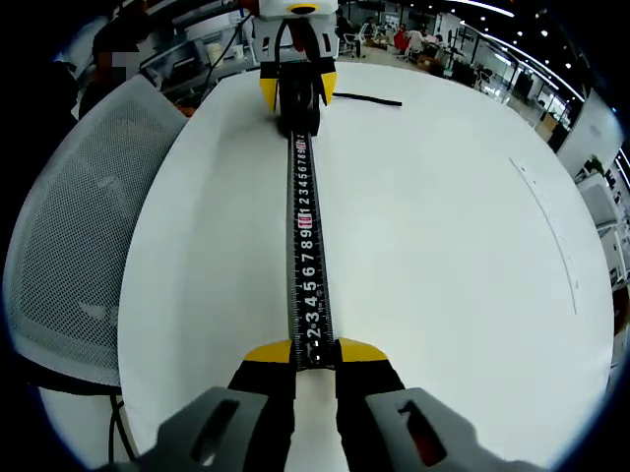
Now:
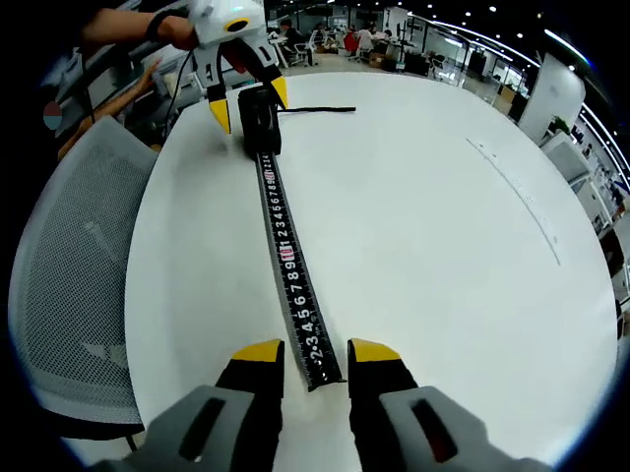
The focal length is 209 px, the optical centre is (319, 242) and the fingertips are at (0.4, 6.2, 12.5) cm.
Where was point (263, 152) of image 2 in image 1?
[298, 131]
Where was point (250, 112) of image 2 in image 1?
[290, 88]
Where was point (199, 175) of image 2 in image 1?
[228, 146]
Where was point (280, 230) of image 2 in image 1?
[302, 207]
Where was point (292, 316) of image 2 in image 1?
[297, 302]
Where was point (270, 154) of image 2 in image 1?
[305, 134]
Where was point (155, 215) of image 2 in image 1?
[175, 179]
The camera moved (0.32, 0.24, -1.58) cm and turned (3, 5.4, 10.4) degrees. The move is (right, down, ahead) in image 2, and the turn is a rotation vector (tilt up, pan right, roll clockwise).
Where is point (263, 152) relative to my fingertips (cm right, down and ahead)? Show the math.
In image 1: (298, 131)
Lens distortion: small
With the camera's turn undone = (298, 131) rotated by (-3, -5.4, -10.4) degrees = (260, 150)
Disparity in x = 260 − 263 = -3 px, too small to triangulate
Depth by eye ≈ 23.7 cm
Right of the camera ≈ -7.0 cm
Down from the camera ≈ -11.2 cm
From the fingertips = (right, down, depth) − fingertips = (-7.0, -11.2, 23.7) − (0.4, 6.2, 12.5) = (-7.4, -17.4, 11.2) cm
Would closing now pinch that exact spot? no
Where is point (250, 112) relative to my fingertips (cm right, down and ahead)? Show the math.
In image 1: (290, 88)
Lens distortion: too large to triangulate
Depth by eye ≈ 20.0 cm
Right of the camera ≈ -8.0 cm
Down from the camera ≈ -15.2 cm
From the fingertips = (right, down, depth) − fingertips = (-8.0, -15.2, 20.0) − (0.4, 6.2, 12.5) = (-8.4, -21.4, 7.5) cm
Would closing now pinch that exact spot? no
